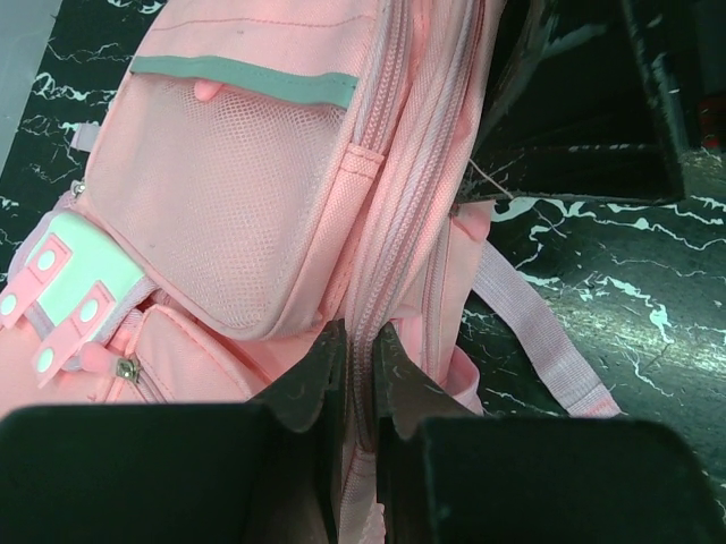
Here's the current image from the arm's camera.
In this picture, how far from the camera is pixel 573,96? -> 11.0 centimetres
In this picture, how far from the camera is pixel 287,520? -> 5.4 centimetres
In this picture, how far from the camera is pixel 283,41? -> 15.8 centimetres
